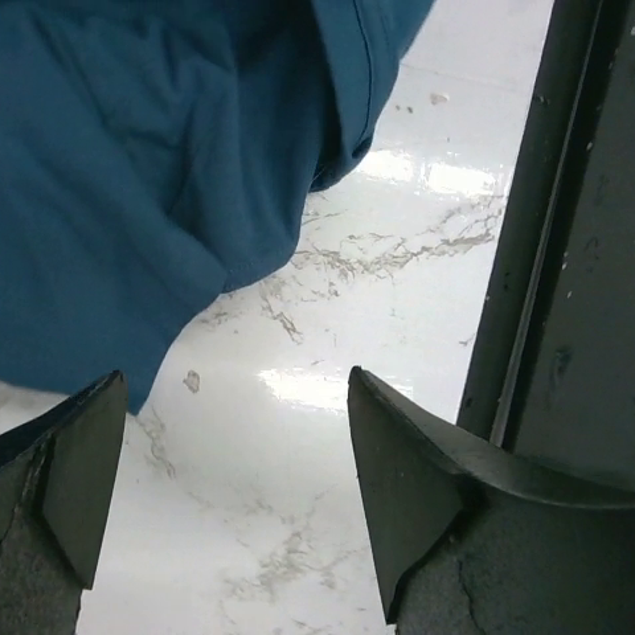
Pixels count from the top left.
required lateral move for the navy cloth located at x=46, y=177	left
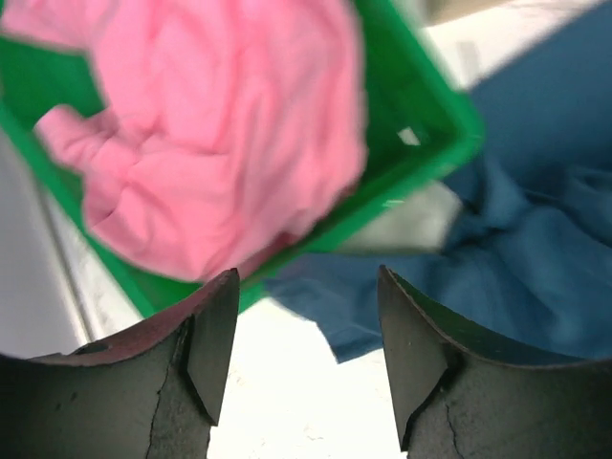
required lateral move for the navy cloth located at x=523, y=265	right
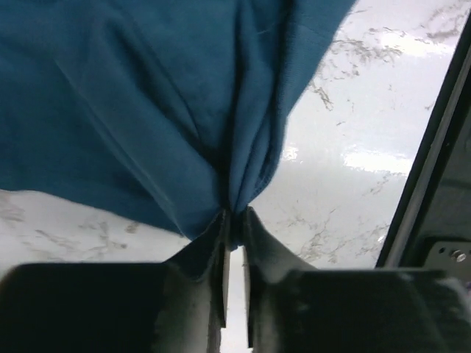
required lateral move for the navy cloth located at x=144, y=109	left
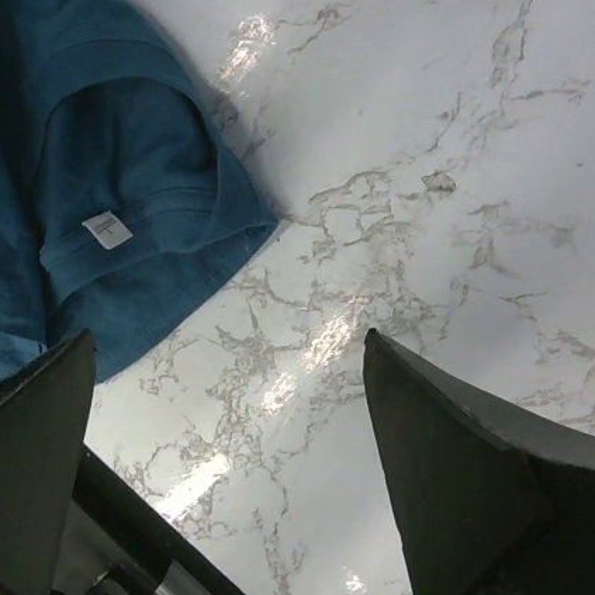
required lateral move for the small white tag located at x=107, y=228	left
